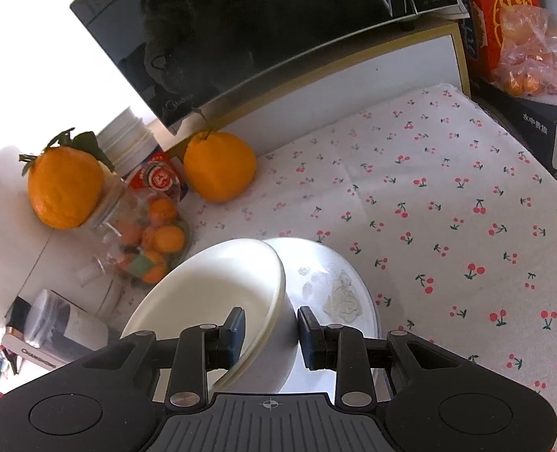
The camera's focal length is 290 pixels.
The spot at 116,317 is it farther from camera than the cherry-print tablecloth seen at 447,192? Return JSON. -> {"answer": true}
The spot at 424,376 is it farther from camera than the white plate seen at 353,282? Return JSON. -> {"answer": false}
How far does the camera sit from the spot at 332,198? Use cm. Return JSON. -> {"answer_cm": 31.1}
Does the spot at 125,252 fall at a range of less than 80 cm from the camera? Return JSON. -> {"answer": true}
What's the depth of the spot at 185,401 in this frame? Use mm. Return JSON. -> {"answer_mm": 53}
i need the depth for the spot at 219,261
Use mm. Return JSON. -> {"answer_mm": 167}
